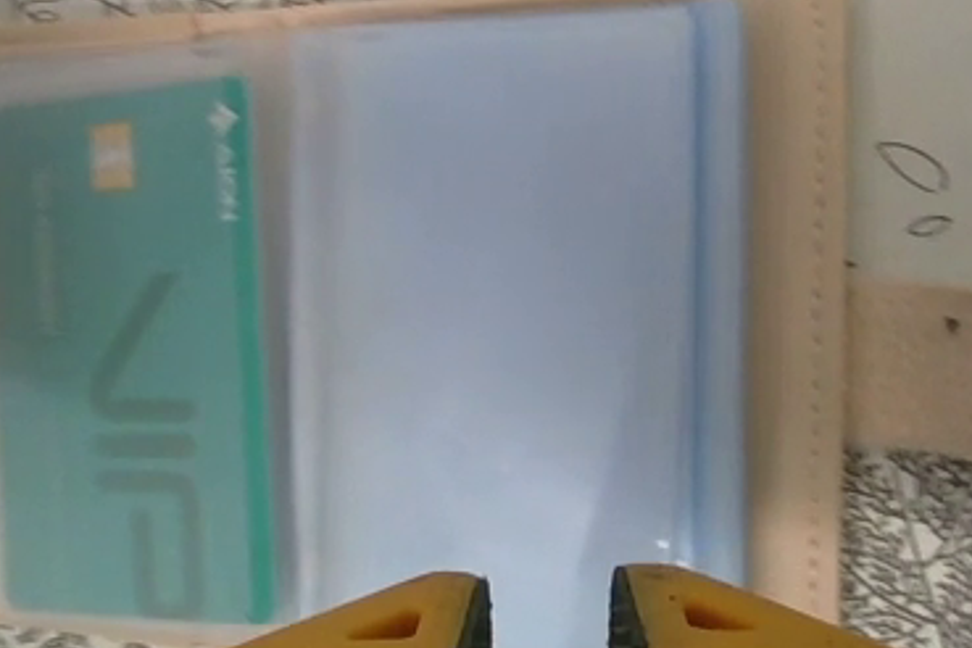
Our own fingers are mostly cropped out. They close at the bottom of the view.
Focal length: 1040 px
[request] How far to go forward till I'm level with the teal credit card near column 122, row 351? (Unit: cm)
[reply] 8.0 cm
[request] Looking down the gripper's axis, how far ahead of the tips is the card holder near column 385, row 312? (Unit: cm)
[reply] 7.0 cm
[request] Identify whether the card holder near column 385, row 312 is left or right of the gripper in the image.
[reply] left
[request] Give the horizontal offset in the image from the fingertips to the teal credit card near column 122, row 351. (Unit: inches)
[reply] left: 2.8 in
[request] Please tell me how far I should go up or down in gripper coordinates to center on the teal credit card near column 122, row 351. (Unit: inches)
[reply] down: 0.9 in
